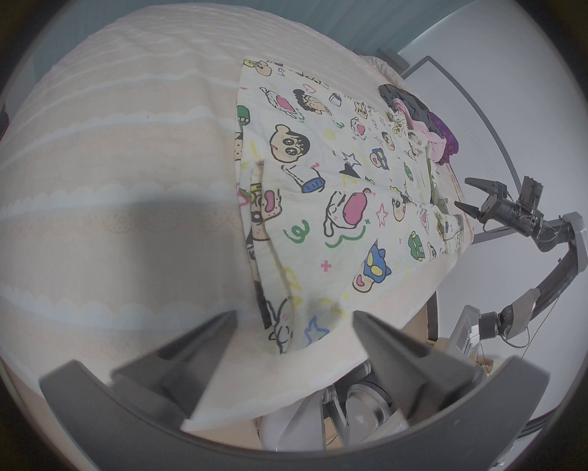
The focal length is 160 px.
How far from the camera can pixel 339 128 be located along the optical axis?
0.194m

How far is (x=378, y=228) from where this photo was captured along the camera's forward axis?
14.7 cm

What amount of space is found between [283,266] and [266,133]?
11.9 centimetres

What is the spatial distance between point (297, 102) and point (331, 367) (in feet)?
0.955

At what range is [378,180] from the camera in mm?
203

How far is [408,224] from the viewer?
0.622 feet

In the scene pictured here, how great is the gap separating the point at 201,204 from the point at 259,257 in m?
0.053

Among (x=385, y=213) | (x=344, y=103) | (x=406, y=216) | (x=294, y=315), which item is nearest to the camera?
(x=294, y=315)

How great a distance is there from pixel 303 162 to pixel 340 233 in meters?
0.067

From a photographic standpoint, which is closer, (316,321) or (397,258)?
(316,321)

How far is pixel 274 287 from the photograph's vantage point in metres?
0.084

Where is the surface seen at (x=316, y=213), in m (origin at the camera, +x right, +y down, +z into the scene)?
(0.017, -0.016, 0.115)

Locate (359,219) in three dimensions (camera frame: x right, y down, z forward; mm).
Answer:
(57, -14, 131)

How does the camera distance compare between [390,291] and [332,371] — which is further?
[390,291]

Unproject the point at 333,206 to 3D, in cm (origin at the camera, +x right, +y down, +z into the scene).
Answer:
(3.2, -2.3, 12.2)

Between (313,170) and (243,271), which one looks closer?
(243,271)

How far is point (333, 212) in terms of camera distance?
12.2cm

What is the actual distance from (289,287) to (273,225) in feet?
0.124

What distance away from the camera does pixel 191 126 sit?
10.3 cm

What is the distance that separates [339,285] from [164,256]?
11.7 centimetres

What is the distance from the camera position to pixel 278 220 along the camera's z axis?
100 mm

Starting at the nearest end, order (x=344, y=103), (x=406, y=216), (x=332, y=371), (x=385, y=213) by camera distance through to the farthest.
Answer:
(x=332, y=371)
(x=385, y=213)
(x=406, y=216)
(x=344, y=103)

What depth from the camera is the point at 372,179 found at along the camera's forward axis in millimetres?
196
